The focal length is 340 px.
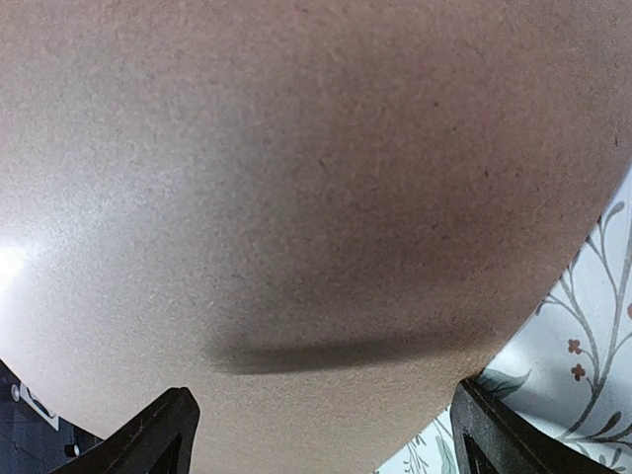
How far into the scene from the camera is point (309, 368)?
0.304ft

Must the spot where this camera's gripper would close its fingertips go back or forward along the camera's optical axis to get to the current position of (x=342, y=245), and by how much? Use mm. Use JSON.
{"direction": "back", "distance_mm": 25}

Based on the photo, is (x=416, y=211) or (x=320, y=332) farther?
(x=320, y=332)

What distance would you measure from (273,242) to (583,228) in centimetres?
6.9

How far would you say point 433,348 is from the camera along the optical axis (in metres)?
0.08

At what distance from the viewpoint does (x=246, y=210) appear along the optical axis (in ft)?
0.22

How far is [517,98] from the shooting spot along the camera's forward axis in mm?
49

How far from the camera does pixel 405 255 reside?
0.224 ft

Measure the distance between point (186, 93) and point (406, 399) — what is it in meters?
0.11

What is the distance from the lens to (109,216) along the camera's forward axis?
2.78 inches

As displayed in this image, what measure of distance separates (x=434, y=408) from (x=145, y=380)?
0.11 meters

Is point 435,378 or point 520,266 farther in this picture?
point 435,378

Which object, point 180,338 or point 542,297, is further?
point 180,338

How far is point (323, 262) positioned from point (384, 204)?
0.02 meters

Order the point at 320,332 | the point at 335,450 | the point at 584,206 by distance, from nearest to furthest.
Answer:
1. the point at 584,206
2. the point at 320,332
3. the point at 335,450

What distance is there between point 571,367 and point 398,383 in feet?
0.17

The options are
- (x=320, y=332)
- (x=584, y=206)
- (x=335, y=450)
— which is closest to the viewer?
(x=584, y=206)

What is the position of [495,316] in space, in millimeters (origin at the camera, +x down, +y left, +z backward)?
(20, -44, -74)

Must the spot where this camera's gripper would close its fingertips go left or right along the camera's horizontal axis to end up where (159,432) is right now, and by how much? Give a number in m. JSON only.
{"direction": "left", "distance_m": 0.044}

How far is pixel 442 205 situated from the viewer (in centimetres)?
6.1

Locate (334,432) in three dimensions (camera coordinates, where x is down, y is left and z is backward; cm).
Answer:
(7.9, -0.7, -12.0)

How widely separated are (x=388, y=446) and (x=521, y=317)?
9.2 cm

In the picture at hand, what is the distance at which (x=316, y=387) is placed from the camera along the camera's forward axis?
98 mm

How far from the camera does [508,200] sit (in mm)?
59

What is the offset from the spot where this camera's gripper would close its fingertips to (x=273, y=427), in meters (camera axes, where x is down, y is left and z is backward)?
(0.026, 0.020, -0.028)

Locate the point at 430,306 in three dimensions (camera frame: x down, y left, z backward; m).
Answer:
(0.017, -0.026, -0.075)

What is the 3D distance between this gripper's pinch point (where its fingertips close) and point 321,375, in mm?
11
